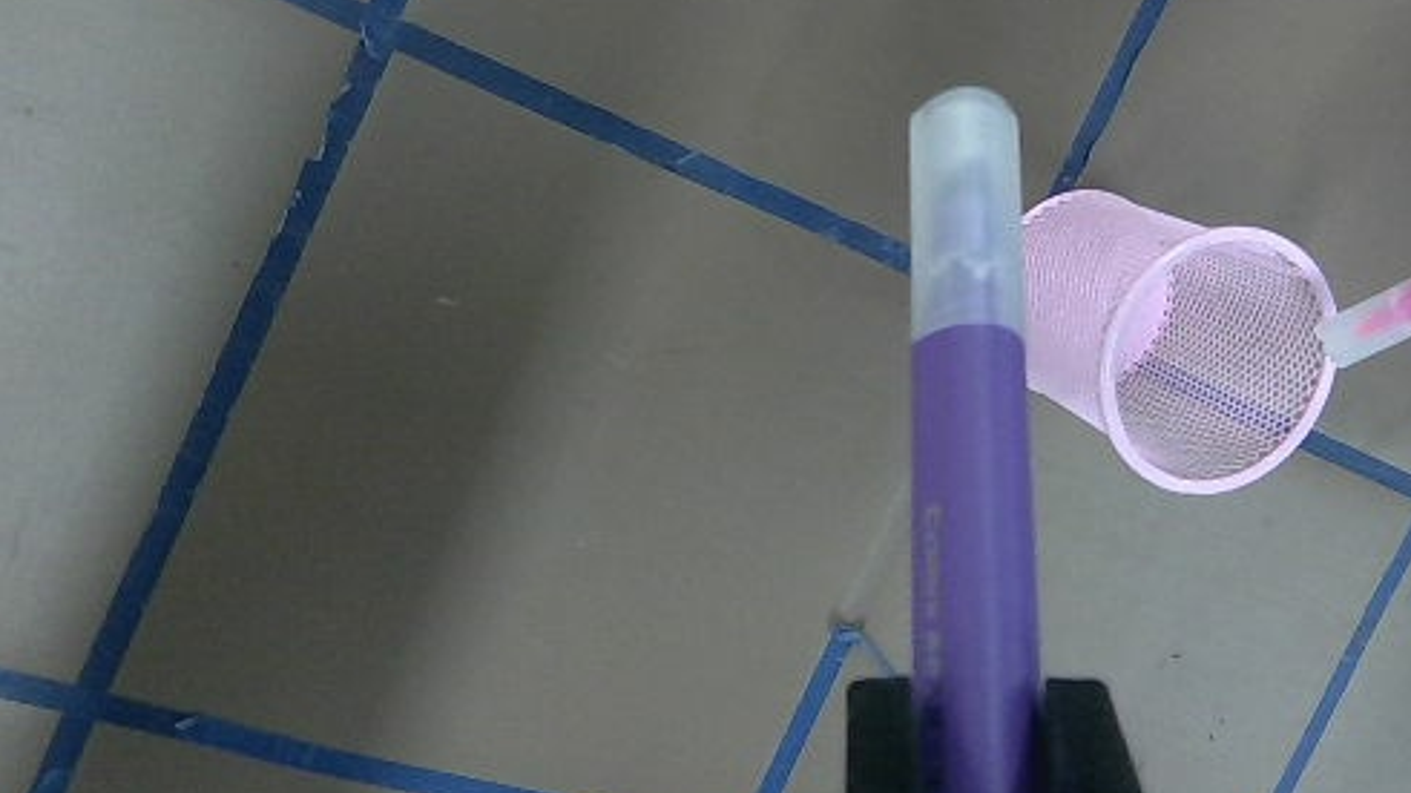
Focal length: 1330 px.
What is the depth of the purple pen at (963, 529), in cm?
16.6
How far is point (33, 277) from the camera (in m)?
0.398
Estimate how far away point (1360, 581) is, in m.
0.608
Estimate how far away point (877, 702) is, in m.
0.145
